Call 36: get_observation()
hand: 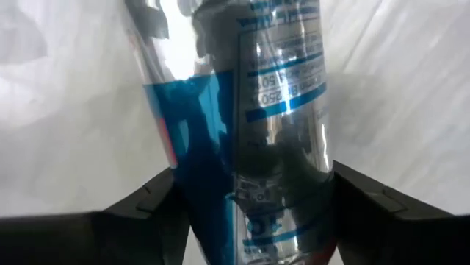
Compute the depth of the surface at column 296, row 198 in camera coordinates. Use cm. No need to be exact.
approx. 7 centimeters

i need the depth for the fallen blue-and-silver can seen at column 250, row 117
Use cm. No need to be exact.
approx. 6 centimeters

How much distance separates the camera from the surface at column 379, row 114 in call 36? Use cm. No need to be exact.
approx. 10 centimeters

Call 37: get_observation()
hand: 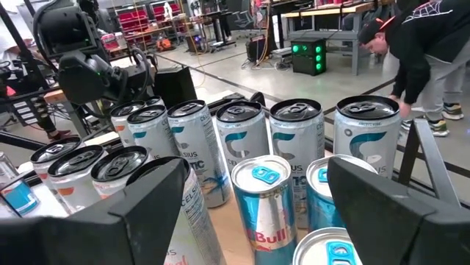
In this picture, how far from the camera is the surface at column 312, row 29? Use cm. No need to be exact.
approx. 345 centimeters

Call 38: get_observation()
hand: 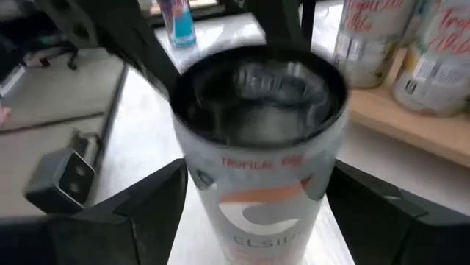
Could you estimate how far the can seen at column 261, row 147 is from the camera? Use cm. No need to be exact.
approx. 6 centimeters

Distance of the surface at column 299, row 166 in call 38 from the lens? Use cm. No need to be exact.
approx. 7 centimeters

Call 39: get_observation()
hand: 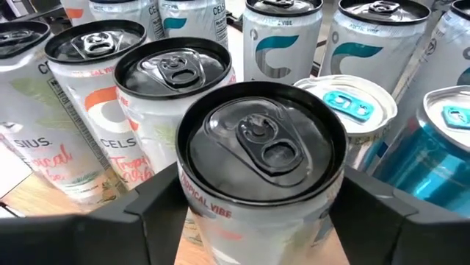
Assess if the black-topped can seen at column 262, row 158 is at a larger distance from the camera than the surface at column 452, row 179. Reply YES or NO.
NO

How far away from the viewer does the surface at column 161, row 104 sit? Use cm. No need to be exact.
approx. 10 centimeters

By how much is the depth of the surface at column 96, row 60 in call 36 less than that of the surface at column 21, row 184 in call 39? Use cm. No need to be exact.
14 centimeters

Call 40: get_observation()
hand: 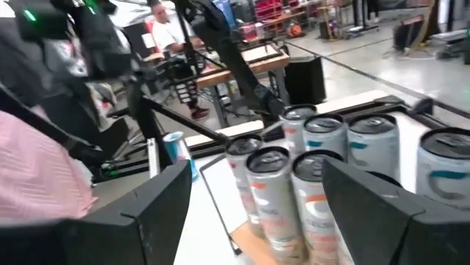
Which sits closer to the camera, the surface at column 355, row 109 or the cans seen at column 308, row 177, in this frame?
the cans seen at column 308, row 177

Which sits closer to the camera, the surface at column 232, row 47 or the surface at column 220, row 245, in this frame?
the surface at column 220, row 245

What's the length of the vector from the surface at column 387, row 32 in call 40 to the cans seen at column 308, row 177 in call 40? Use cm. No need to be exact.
approx. 546 centimeters

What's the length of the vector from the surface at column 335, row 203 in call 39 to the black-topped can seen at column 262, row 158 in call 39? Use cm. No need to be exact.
approx. 4 centimeters

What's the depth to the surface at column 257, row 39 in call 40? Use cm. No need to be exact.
approx. 224 centimeters

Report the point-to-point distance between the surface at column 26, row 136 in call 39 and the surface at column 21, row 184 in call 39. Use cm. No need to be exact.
approx. 15 centimeters

